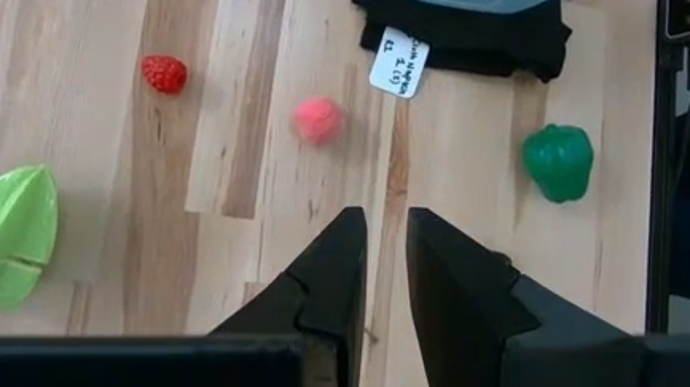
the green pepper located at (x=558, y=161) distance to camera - 36 cm.
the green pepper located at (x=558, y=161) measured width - 5 cm.
